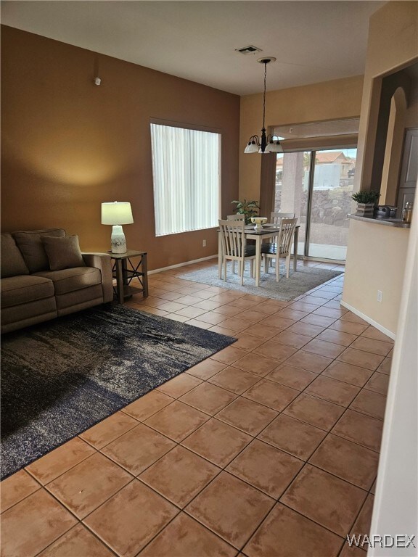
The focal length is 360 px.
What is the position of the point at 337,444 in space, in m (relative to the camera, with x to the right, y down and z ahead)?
(0.71, 0.92, 2.00)

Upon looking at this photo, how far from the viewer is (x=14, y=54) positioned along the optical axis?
3.72 m

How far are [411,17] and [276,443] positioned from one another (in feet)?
11.5

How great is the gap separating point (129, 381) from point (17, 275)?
1.86m

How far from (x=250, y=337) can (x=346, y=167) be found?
4.15m

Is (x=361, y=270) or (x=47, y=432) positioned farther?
(x=361, y=270)

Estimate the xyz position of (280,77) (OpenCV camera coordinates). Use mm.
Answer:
(1082, -3049, 5473)

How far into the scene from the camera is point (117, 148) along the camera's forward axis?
16.0 feet

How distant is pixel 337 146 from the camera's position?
6.02 meters

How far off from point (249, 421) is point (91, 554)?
3.52 feet

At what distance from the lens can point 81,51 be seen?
14.1 ft

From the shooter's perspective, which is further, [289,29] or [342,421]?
[289,29]

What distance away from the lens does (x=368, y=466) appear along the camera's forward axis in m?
1.84

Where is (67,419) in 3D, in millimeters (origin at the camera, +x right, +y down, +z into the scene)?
(-866, 866, 2219)

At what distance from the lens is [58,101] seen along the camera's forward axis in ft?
13.7

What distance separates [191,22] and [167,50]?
0.85 meters

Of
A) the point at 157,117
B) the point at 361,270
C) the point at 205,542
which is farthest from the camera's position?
the point at 157,117

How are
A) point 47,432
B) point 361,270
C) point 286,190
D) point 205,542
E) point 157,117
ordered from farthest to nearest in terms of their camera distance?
point 286,190
point 157,117
point 361,270
point 47,432
point 205,542

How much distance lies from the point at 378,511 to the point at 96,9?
13.6 ft

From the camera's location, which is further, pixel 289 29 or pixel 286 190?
pixel 286 190

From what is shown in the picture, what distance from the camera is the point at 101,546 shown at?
1.44 metres

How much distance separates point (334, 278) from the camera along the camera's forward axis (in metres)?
5.47

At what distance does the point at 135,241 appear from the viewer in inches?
210
